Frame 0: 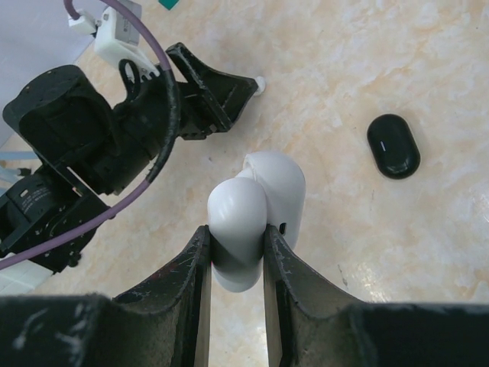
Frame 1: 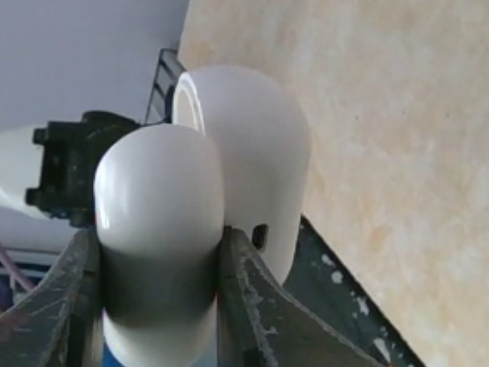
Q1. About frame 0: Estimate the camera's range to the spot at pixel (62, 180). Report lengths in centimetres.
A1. 30.2 cm

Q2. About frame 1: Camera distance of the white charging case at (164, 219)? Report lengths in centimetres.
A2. 12.4 cm

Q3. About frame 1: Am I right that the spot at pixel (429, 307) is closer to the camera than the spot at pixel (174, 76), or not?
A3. Yes

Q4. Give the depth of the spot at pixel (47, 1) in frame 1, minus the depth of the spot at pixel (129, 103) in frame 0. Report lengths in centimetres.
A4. 45.4 cm

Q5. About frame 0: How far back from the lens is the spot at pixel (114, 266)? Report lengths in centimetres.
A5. 53.1 cm

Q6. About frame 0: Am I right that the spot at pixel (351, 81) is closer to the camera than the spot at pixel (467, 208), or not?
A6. No

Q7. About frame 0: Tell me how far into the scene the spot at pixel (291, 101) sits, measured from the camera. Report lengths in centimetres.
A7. 40.8 cm

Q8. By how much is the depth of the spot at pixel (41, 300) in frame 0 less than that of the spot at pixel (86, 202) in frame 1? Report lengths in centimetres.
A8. 48.7 cm

